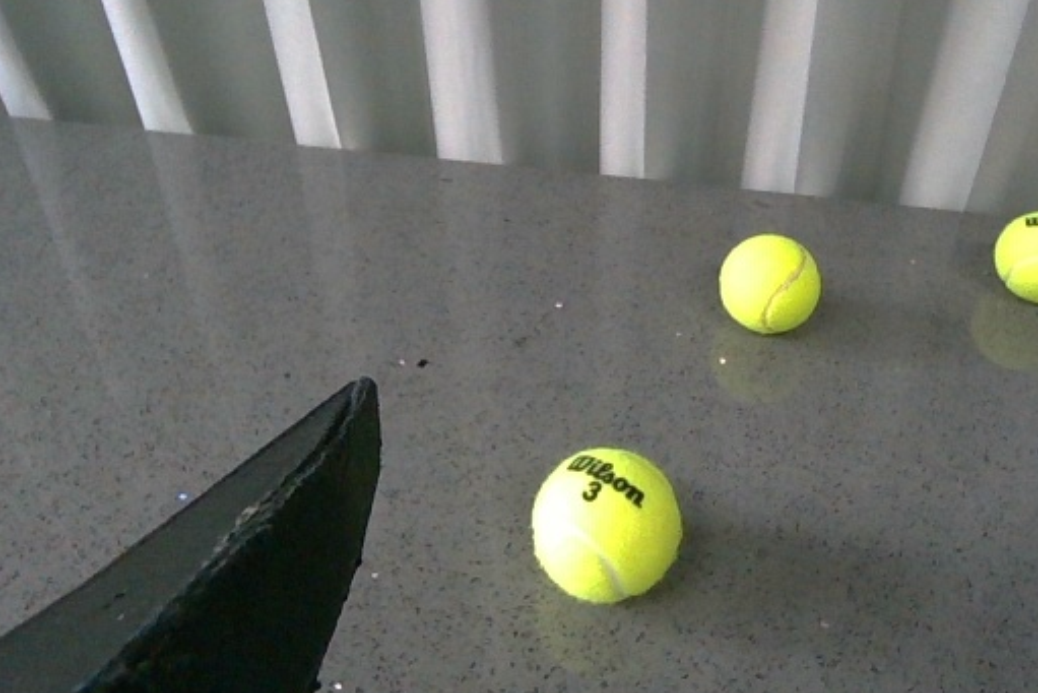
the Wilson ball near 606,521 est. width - 6.8 cm
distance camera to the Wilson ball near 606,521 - 34.4 cm
